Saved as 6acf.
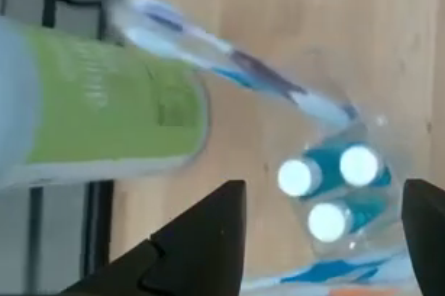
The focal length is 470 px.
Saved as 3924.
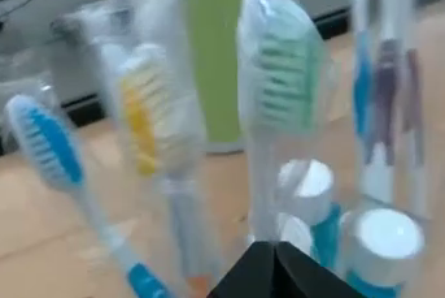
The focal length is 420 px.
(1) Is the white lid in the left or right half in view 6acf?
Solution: right
